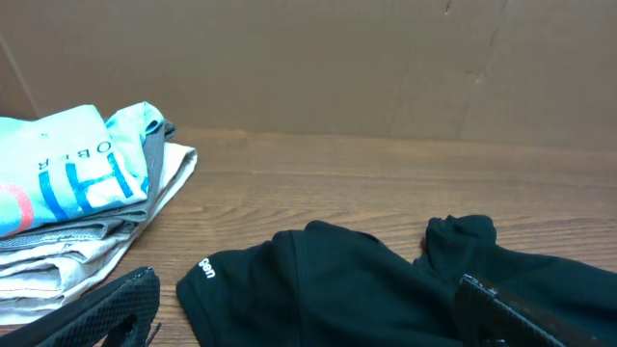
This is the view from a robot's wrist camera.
Taking max over x of the image's centre point and the white logo at pixel (204,263), which would be picked, the centre or the object?
[a] the centre
[b] the object
Answer: [a]
To push the white logo at pixel (204,263) aside, should the gripper travel along the left or right part of the frame?
[a] right
[b] left
Answer: [b]
